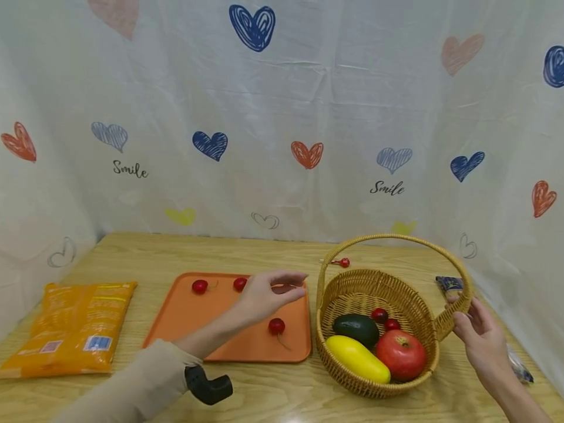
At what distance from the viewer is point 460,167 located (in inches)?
24.70

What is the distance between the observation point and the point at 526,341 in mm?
559

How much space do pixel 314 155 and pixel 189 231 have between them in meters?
0.443

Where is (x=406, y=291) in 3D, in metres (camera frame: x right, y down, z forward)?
(0.277, 0.199, 0.587)

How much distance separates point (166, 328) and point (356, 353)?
1.169 feet

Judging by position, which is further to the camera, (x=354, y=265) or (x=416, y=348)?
(x=354, y=265)

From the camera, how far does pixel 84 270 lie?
0.662 meters

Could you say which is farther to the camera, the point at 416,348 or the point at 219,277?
the point at 219,277

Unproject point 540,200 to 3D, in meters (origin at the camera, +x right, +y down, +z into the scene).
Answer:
(0.521, -0.024, 0.510)

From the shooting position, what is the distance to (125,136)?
1.948 ft

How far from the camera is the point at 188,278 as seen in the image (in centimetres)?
64.4

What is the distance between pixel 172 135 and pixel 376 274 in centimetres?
56.5

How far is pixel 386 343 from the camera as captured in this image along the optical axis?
0.470 metres

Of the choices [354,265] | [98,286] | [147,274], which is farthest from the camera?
[354,265]

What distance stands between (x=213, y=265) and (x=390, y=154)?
0.518 metres

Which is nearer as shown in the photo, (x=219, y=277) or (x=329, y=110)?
(x=329, y=110)

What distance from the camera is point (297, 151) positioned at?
1.960 feet

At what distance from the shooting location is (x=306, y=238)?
80.1cm

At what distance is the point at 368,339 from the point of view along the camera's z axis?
48.6 cm

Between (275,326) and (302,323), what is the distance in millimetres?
56

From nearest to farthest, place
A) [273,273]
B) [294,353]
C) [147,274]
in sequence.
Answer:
1. [273,273]
2. [294,353]
3. [147,274]

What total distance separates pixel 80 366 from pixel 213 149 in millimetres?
479

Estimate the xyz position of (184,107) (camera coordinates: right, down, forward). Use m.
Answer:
(-0.191, -0.229, 0.558)
